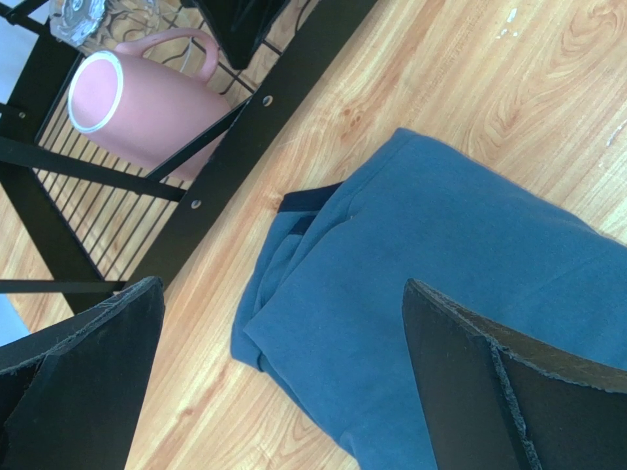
Were the pink mug exchanged with an item placed at the very middle of the picture, in which direction, right or left, would the pink mug be carried? right
If this photo were rotated 180 degrees, would the pink mug end up right of centre? yes
